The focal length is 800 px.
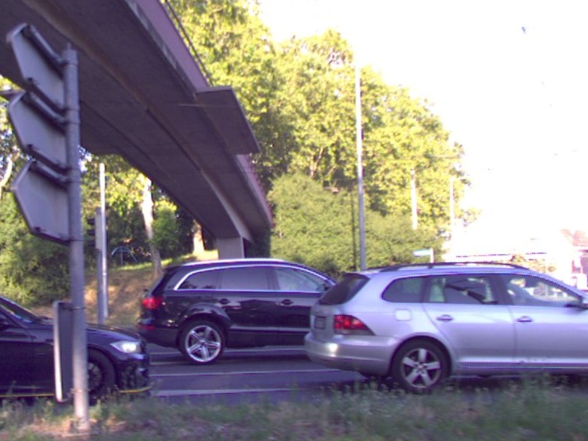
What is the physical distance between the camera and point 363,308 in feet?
31.1

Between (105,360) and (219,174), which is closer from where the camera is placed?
(105,360)

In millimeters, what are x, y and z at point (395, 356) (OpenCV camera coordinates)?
(1122, 1520, 9397)

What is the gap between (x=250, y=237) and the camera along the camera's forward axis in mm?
49525

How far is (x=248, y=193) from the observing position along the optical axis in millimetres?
38296

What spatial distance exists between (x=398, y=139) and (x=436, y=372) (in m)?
52.5

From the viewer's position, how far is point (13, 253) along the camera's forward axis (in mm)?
42684

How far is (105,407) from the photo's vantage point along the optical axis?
8.62 metres

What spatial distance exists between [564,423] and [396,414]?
4.13ft

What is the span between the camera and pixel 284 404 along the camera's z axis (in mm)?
8468

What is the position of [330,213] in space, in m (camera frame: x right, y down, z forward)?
(2.13, -0.39, 50.89)

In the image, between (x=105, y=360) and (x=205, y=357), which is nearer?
(x=105, y=360)

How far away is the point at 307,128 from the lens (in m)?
55.0

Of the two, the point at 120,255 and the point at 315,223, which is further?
the point at 120,255

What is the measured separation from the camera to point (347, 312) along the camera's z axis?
9424mm

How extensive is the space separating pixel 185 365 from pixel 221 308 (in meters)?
1.20

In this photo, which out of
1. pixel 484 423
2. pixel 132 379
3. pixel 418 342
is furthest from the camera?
pixel 418 342

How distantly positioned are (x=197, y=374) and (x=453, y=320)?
3937mm

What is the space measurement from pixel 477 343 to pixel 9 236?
124 ft

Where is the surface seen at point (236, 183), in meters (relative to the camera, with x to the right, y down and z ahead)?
(-2.60, -1.58, 35.66)

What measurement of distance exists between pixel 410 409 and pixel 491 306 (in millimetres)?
3113

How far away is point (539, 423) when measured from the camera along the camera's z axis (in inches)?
263

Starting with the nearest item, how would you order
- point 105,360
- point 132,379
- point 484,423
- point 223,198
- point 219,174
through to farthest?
point 132,379, point 484,423, point 105,360, point 219,174, point 223,198
